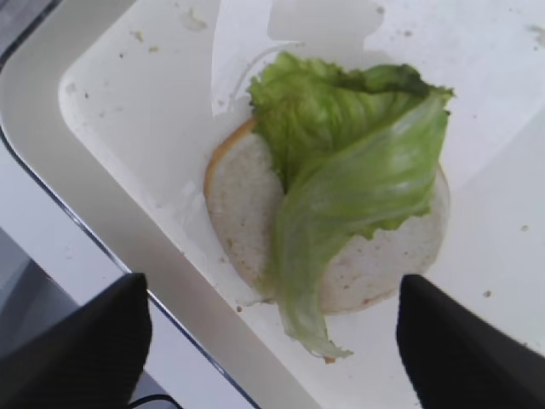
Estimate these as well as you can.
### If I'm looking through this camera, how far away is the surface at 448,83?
roughly 15.2 cm

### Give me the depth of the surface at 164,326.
roughly 21.6 cm

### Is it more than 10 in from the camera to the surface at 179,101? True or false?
false

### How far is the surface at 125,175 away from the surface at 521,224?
roughly 16.6 cm

